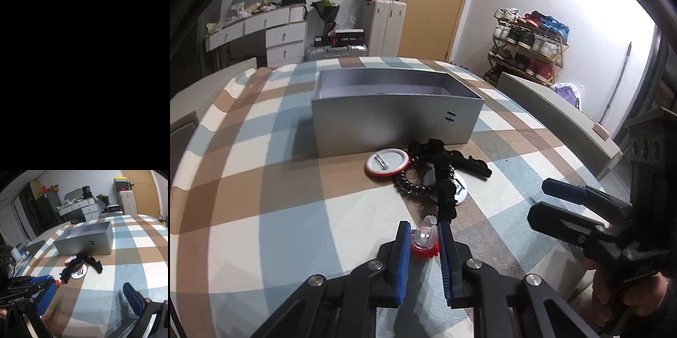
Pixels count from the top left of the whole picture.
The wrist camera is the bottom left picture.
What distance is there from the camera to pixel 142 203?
133.8 cm

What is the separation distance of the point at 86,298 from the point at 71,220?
2.15 meters

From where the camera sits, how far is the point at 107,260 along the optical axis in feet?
0.62

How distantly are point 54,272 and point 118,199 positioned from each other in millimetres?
2170

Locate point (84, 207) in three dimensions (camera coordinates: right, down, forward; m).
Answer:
(-0.010, -1.012, 1.548)

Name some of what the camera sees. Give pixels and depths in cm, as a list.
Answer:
- plaid cloth (139, 260): 14.7 cm
- open grey box (85, 246): 21.5 cm
- red clip (58, 282): 17.7 cm
- white badge (79, 272): 18.0 cm

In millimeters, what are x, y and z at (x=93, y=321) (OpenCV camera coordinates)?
(13, 102, 88)

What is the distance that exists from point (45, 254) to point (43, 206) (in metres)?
2.06

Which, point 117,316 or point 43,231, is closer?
point 117,316

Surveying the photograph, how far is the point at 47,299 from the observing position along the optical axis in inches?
2.99

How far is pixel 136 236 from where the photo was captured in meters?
0.23

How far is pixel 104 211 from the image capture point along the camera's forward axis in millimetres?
1384

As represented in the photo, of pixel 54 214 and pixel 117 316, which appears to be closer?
pixel 117 316

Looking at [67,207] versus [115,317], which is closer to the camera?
[115,317]

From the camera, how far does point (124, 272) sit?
142 mm

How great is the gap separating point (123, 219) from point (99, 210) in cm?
151.0

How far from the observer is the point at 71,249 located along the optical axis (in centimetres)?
24.5

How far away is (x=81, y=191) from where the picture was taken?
1604mm
